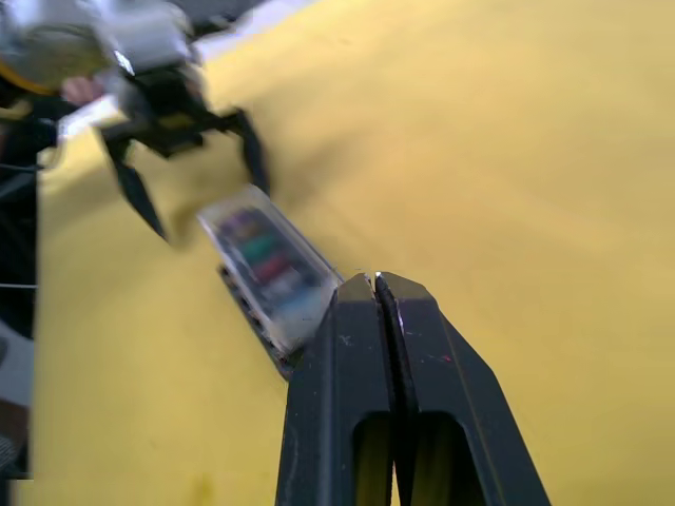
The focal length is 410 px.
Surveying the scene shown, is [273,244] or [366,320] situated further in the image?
[273,244]

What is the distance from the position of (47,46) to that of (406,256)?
282 mm

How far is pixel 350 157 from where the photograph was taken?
11.22 inches

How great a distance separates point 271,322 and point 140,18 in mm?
188

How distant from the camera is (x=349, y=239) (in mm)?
238

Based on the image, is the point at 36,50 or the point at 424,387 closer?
the point at 424,387

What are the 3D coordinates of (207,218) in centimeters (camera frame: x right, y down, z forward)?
(-7.8, -1.8, 24.6)

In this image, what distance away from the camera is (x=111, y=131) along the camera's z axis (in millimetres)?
270

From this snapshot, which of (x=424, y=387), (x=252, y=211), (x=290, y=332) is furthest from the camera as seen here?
(x=252, y=211)

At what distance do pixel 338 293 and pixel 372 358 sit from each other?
0.067ft

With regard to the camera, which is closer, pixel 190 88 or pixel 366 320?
pixel 366 320

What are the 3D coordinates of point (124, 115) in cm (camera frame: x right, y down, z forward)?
(-14.2, -8.9, 27.4)

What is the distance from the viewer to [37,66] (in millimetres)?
294

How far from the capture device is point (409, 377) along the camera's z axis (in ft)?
0.204

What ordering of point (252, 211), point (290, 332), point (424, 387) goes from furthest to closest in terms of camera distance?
1. point (252, 211)
2. point (290, 332)
3. point (424, 387)

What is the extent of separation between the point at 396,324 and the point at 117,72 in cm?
25.5

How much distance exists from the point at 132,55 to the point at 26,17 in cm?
10.1

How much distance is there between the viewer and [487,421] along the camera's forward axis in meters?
0.059

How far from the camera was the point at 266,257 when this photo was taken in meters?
0.212

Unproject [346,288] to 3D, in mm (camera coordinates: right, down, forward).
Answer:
(2, 8, 84)

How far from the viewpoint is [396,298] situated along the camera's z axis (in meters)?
0.077

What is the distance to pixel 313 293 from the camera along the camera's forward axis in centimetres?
19.0

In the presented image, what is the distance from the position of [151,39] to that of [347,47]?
0.220 meters
